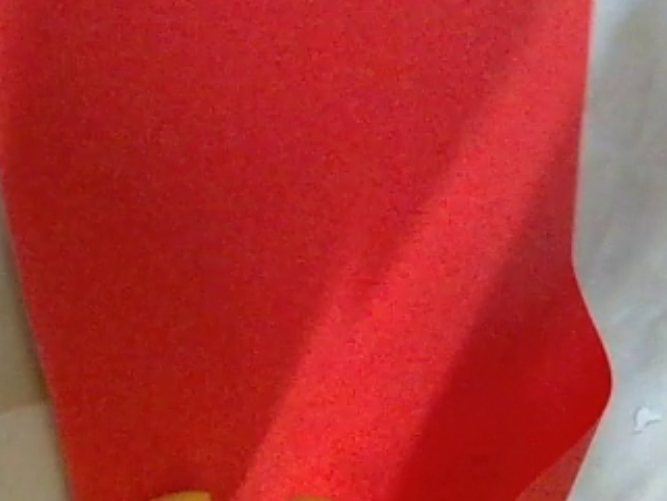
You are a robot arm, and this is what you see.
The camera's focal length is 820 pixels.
What depth would a depth sensor at the camera report for the sheet at pixel column 277, row 107 in inches? Round it. Tell me briefly.
Answer:
Its depth is about 3 inches.
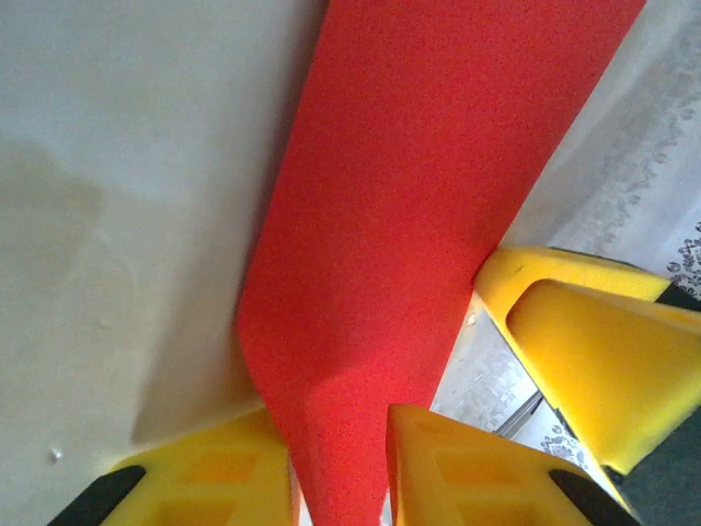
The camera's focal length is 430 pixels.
What depth would a depth sensor at the camera report for the paper at pixel column 416, row 219 in inches? Round it. Tell me briefly.
Answer:
Its depth is about 4 inches.
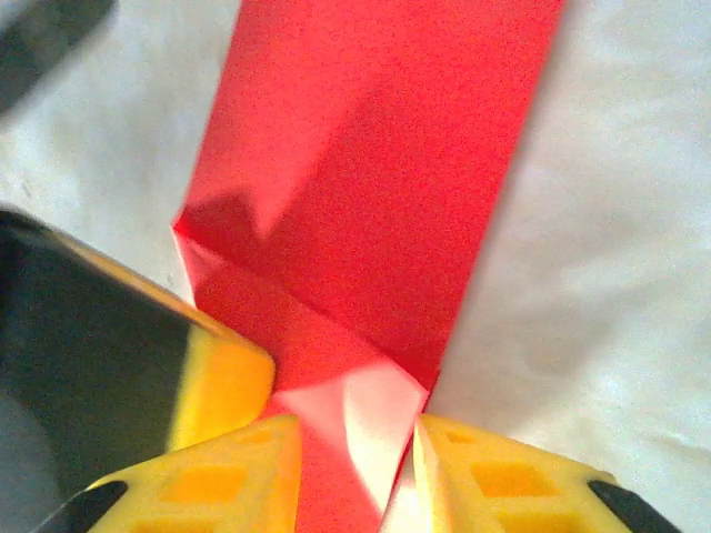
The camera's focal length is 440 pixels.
What depth would a depth sensor at the camera report for the red paper at pixel column 367, row 167 in inches? Round it. Tell me briefly.
Answer:
Its depth is about 5 inches.
